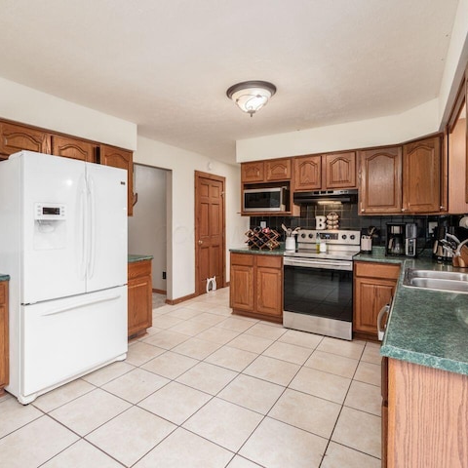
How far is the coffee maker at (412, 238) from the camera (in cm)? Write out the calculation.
Endpoints: (411, 222), (411, 257)
True span ≈ 36.1 cm
Apparent span = 257 - 222 = 35 px
Focal length ≈ 310 px
Distance = focal length × true span / apparent span = 310 × 36.1 / 35 = 319.7 cm
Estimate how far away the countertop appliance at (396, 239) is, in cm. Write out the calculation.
Endpoints: (396, 223), (395, 256)
True span ≈ 35.8 cm
Apparent span = √((396 - 395)² + (256 - 223)²) = 33 px
Distance = focal length × true span / apparent span = 310 × 35.8 / 33 = 336.3 cm
